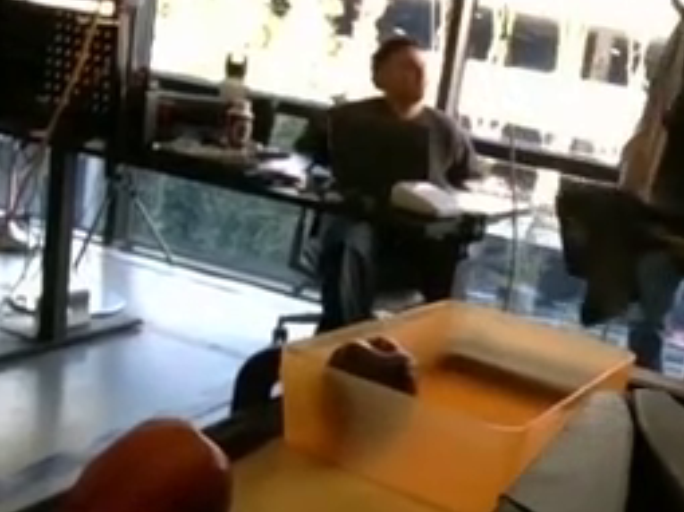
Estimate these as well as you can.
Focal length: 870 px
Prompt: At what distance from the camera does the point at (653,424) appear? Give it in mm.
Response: 87 millimetres.

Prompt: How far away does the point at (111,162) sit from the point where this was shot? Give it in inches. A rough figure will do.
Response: Approximately 99 inches.

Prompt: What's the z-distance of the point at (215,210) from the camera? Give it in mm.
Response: About 3877 millimetres from the camera.

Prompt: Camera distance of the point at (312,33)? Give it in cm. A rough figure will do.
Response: About 364 centimetres.

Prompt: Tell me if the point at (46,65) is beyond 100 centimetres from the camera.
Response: Yes.

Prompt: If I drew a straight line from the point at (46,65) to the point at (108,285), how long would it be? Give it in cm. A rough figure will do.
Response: Looks like 156 centimetres.

